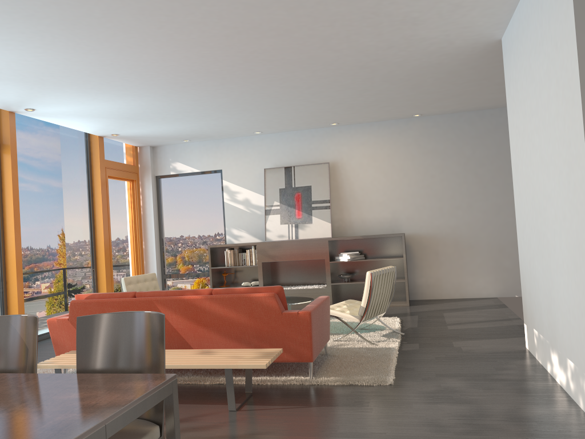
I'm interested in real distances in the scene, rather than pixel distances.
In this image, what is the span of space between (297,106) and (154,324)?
5460 millimetres

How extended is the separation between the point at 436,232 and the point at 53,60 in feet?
20.8

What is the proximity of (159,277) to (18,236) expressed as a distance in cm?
340

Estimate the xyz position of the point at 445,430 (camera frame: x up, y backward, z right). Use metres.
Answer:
(-1.36, -3.20, 0.97)

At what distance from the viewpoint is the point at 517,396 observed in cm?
372

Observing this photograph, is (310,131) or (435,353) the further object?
(310,131)

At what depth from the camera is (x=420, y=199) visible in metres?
8.75

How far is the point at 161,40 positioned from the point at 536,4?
316 cm

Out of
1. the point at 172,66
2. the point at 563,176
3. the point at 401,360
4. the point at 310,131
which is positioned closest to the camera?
the point at 563,176

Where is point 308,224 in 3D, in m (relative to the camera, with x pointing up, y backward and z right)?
(-0.17, -8.86, 0.28)

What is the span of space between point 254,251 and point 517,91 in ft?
17.2

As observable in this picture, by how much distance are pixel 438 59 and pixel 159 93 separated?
11.1 ft

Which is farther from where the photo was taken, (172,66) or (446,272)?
(446,272)

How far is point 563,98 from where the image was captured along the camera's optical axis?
331 cm

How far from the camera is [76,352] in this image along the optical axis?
2.46m

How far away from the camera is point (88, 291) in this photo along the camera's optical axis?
837 cm

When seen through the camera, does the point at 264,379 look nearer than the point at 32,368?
No

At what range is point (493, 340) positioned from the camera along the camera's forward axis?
5.45 m

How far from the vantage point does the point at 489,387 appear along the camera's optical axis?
3.96 meters

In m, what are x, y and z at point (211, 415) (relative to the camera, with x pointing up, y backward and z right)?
(-1.48, -3.74, -0.60)

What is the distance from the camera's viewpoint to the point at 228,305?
441 centimetres

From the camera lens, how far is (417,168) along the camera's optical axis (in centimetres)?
876

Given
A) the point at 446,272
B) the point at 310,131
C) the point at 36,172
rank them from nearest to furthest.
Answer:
the point at 36,172 → the point at 446,272 → the point at 310,131
